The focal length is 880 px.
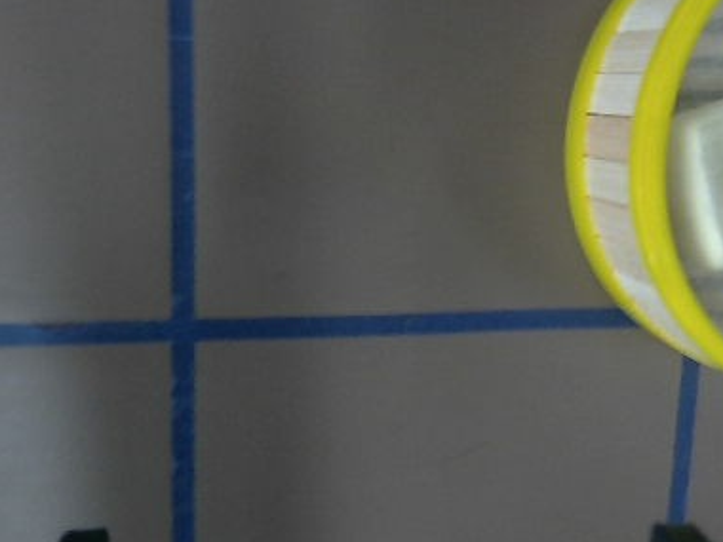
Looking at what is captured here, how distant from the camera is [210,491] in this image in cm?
38.4

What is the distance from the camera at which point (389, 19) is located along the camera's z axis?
36.1cm

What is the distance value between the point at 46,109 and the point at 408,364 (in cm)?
18.7

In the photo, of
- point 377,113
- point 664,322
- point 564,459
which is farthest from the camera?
point 564,459

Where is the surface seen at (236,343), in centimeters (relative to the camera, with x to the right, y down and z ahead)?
(-5.3, 3.1, 37.4)

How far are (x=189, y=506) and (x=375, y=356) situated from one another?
0.104 meters

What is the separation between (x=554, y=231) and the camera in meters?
0.399

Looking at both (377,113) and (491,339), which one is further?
(491,339)

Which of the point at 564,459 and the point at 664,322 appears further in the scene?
the point at 564,459

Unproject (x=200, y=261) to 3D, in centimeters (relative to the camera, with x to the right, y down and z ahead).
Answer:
(-6.7, -0.4, 36.3)

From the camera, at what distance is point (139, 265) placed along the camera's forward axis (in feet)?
1.171

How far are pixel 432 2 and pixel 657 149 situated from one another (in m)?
0.111

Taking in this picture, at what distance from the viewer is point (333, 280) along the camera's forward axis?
1.242 ft

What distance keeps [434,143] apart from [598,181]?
2.72 inches

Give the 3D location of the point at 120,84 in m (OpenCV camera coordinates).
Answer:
(-0.095, -0.074, 0.340)

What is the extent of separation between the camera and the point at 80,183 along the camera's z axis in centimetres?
34.4

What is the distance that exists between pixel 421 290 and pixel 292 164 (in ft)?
0.263

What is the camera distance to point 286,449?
389 mm

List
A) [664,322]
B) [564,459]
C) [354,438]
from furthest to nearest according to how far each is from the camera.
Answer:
[564,459] > [354,438] > [664,322]

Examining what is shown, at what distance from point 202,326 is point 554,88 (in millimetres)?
183

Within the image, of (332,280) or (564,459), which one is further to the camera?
(564,459)

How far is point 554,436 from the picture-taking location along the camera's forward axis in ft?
1.379

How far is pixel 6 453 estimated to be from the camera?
14.14 inches
